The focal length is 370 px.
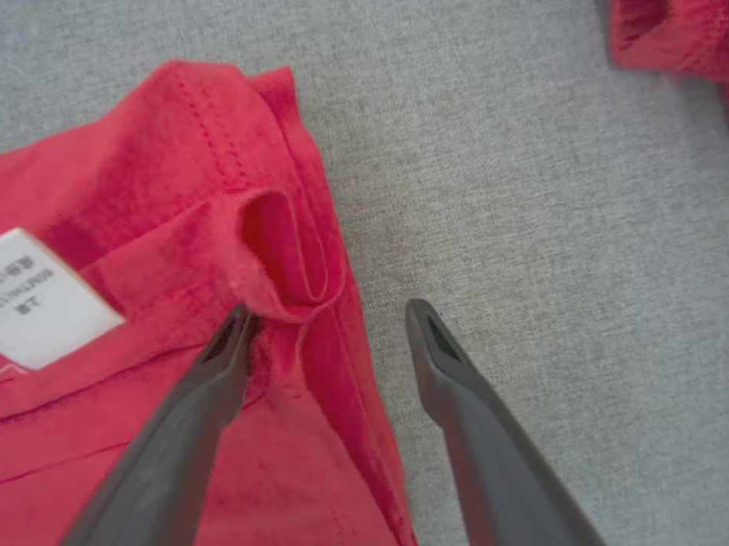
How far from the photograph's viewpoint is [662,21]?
0.106 meters

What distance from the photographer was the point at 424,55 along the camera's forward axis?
0.383 ft

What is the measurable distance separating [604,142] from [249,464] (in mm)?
145

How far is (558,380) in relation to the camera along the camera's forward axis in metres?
0.112

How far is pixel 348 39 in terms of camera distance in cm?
11.7

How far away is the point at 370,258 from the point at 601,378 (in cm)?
7.9

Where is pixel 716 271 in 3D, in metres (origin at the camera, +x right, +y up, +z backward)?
(0.107, 0.000, -0.116)

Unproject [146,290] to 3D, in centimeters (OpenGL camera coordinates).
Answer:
(-6.2, -0.5, -10.3)

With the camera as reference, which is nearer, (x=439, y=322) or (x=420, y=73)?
(x=439, y=322)

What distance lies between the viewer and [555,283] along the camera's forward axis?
0.370 feet

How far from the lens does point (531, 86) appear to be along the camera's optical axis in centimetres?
11.7

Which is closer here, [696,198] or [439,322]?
[439,322]

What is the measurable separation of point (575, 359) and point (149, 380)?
5.06 inches

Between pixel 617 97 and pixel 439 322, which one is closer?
pixel 439 322

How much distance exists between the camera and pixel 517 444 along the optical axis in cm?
6.3

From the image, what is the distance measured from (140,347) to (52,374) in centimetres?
2.8

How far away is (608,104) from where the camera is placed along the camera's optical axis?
117mm

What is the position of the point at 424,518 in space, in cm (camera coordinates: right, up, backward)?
(1.9, -7.6, -11.0)

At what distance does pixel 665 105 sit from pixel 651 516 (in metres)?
0.129

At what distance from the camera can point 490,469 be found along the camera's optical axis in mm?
62
